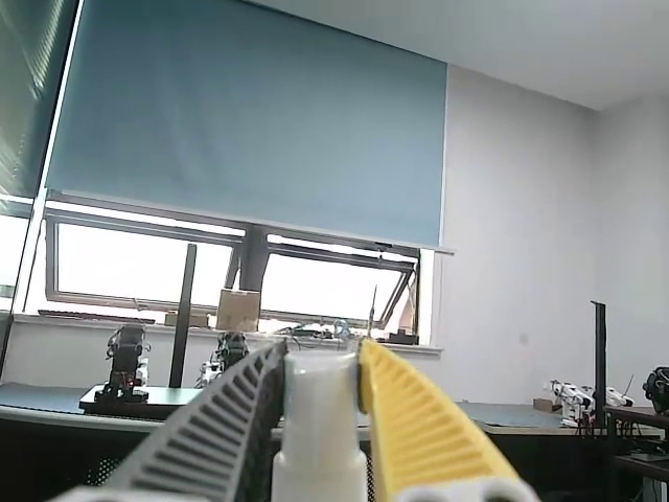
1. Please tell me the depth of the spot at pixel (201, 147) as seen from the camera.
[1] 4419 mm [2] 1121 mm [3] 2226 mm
3
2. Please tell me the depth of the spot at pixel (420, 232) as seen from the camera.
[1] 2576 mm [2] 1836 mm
1
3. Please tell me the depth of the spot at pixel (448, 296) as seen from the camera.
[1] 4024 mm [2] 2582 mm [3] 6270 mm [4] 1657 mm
2
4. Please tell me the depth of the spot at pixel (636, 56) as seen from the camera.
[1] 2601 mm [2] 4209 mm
1
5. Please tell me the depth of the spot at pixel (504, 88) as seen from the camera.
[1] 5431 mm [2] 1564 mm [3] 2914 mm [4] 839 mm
3
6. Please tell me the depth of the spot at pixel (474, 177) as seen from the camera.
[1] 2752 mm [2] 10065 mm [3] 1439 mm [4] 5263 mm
1
